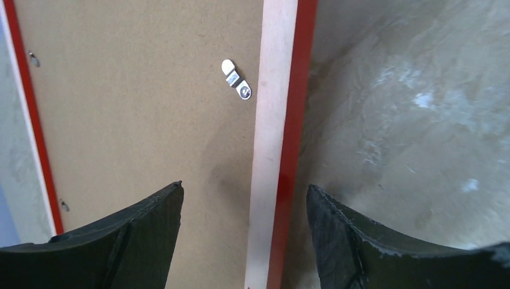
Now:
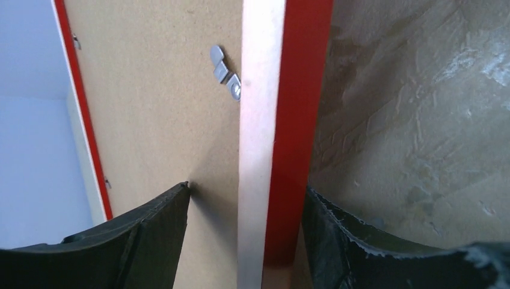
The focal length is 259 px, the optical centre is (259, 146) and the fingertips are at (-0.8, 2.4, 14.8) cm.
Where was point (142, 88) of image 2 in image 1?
[136, 98]
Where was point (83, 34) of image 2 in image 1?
[47, 51]
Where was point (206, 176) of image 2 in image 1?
[210, 164]
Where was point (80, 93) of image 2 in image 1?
[33, 111]
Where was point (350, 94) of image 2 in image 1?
[315, 98]
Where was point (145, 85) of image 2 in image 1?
[141, 96]
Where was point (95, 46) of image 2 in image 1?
[67, 63]
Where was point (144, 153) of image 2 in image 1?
[131, 159]
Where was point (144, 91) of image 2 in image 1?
[138, 101]
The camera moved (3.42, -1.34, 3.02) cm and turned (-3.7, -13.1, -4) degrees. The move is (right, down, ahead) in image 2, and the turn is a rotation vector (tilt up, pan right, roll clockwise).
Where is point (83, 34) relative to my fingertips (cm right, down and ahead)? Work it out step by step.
In image 1: (47, 51)
Lens distortion: small
Corrected for the turn = (47, 51) rotated by (3.7, 13.1, 4) degrees = (134, 35)
Parallax in x = 134 - 83 = 51 px
Pixels from centre = 134 - 259 = -125 px
Depth = (focal length · move right - pixels from centre · move ahead) / parallax = (259 · 3.42 - (-125) · 3.02) / 51 = (885.78 - (-377.5)) / 51 = 1263.28 / 51 = 24.8 cm
Right of the camera ≈ -17.1 cm
Down from the camera ≈ -10.9 cm
Offset = (right, down, depth) - fingertips = (-17.1, -10.9, 24.8) - (-0.8, 2.4, 14.8) = (-16.3, -13.3, 10.0) cm
Between the fingers? no
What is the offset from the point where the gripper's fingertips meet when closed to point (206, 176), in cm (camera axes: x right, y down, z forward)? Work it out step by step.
In image 1: (210, 164)
Lens distortion: small
Corrected for the turn = (210, 164) rotated by (3.7, 13.1, 4) degrees = (269, 146)
Parallax in x = 269 - 206 = 63 px
Pixels from centre = 269 - 259 = 10 px
Depth = (focal length · move right - pixels from centre · move ahead) / parallax = (259 · 3.42 - 10 · 3.02) / 63 = (885.78 - 30.2) / 63 = 855.58 / 63 = 13.6 cm
Right of the camera = (x - centre x) · depth / focal length = (206 - 259) · 13.6 / 259 = -2.8 cm
Down from the camera = (y - centre y) · depth / focal length = (176 - 146) · 13.6 / 259 = 1.6 cm
Offset = (right, down, depth) - fingertips = (-2.8, 1.6, 13.6) - (-0.8, 2.4, 14.8) = (-2.0, -0.8, -1.2) cm
Between the fingers? maybe
